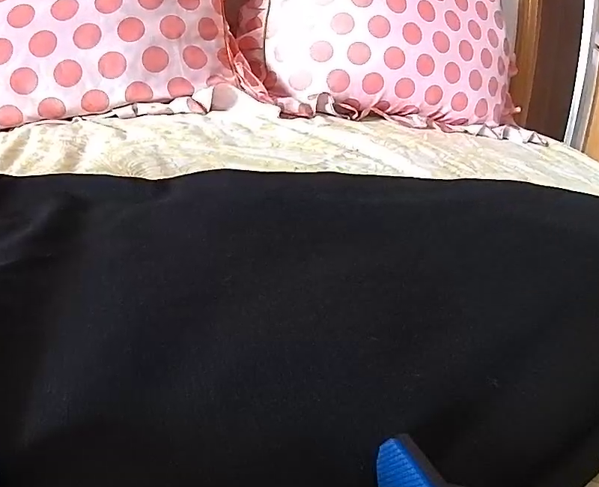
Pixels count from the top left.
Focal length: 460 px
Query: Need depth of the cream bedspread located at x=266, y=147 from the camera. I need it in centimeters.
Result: ~37.2cm
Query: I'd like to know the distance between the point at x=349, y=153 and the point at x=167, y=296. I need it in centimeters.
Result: ~26.7cm
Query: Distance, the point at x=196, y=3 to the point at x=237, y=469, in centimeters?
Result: ~48.4cm
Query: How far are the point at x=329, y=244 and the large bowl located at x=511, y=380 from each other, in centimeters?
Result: I don't see the large bowl anywhere in the frame.
